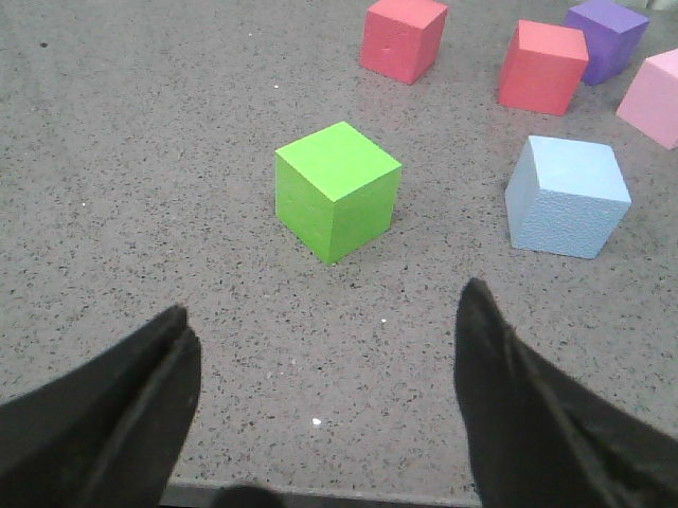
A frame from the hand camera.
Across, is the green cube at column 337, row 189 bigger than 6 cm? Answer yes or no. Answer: yes
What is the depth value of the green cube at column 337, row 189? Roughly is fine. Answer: about 32 cm
